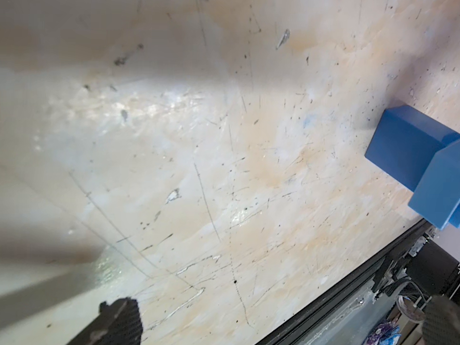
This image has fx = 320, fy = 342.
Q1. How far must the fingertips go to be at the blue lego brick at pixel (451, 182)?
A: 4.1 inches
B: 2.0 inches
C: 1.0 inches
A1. A

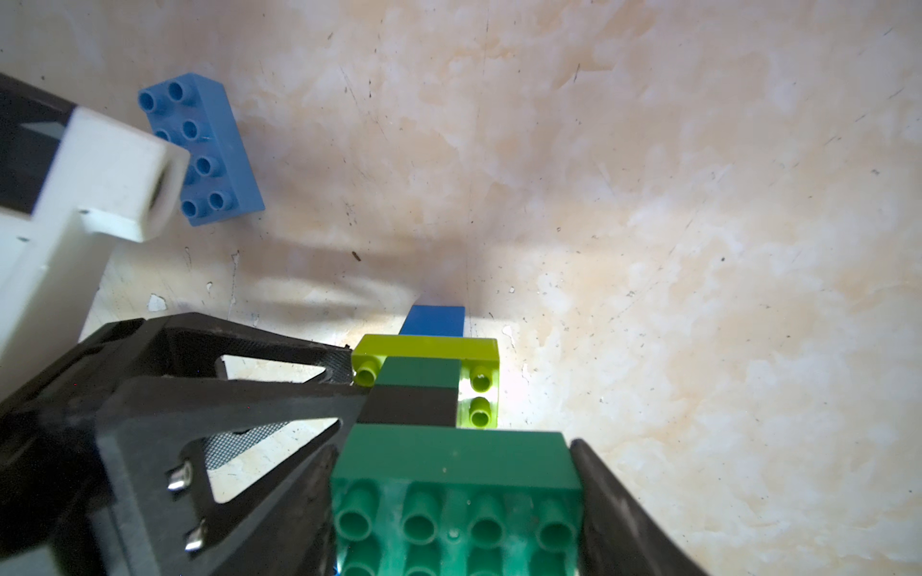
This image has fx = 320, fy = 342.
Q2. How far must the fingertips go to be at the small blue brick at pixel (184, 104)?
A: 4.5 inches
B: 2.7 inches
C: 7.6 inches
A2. C

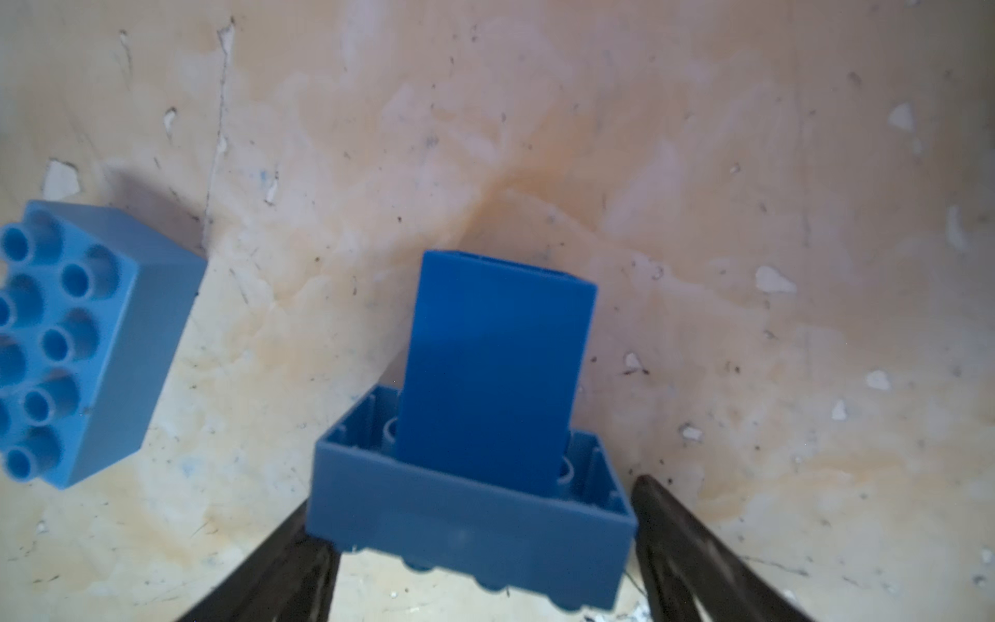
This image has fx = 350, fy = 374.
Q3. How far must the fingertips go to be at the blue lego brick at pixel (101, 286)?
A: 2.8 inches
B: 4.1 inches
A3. B

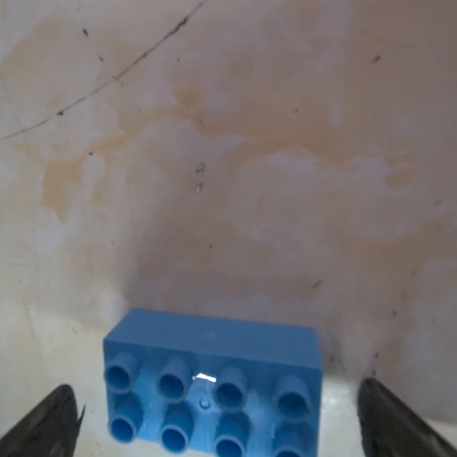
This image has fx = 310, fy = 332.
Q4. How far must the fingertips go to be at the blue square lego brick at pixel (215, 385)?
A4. 0.6 inches

